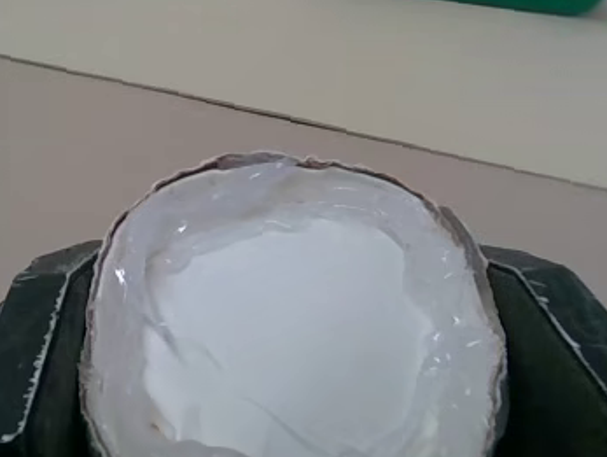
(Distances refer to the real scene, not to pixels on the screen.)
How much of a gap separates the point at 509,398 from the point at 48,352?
49 mm

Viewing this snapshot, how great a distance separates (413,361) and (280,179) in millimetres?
28

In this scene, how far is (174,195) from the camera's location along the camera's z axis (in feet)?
0.27

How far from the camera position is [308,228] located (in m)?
0.09

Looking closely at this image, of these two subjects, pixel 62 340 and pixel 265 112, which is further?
pixel 265 112

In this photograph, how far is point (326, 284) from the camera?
0.08 metres

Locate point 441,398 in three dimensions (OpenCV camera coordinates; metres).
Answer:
(0.014, 0.017, 0.072)

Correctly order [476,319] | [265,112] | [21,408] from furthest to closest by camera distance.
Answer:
[265,112]
[476,319]
[21,408]

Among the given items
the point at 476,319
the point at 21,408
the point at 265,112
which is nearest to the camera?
the point at 21,408

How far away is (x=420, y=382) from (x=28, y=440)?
0.04 meters

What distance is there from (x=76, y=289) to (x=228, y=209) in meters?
0.02

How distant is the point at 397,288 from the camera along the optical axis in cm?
8.0

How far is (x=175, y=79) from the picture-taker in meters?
0.31

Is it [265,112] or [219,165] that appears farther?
[265,112]

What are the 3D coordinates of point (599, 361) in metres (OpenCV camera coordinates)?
(0.027, 0.012, 0.067)

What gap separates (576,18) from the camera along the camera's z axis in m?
0.40

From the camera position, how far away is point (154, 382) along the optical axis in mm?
68

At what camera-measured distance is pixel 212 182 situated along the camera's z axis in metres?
0.09

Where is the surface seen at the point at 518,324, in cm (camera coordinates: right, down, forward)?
(2.3, 1.0, 7.7)

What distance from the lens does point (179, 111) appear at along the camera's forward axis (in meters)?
0.29

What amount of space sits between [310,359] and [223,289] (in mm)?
13
